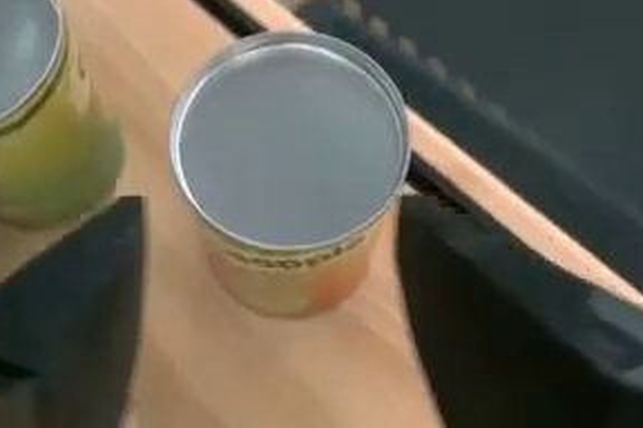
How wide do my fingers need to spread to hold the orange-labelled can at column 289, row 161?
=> Roughly 61 millimeters
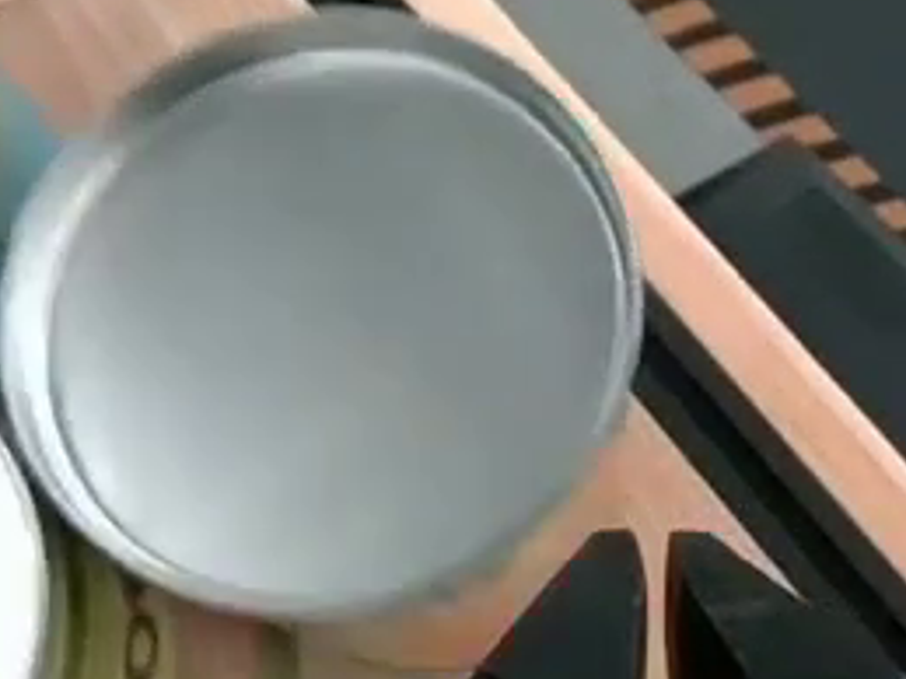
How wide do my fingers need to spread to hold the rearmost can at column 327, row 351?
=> Roughly 66 millimeters
